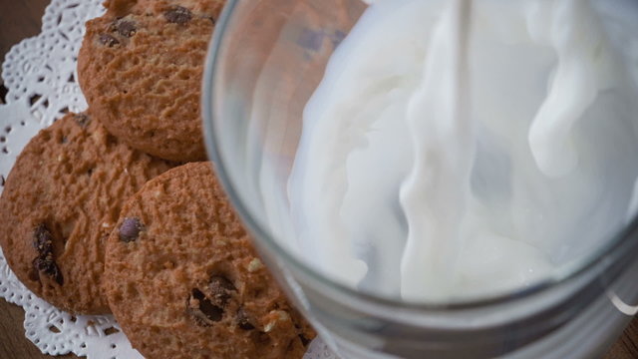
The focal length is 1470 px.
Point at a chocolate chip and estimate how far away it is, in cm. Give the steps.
Location: (45, 254)
Opposite edges: (38, 224), (58, 283)
Apparent size = sqrt((58 - 38)**2 + (283 - 224)**2) = 62 px
Actual size ~ 1.5 cm
Distance = focal length * actual size / apparent size = 1470 * 1.5 / 62 = 35.6 cm
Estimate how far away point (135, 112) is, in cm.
35.7
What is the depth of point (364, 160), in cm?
31.3
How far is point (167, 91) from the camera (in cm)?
35.8
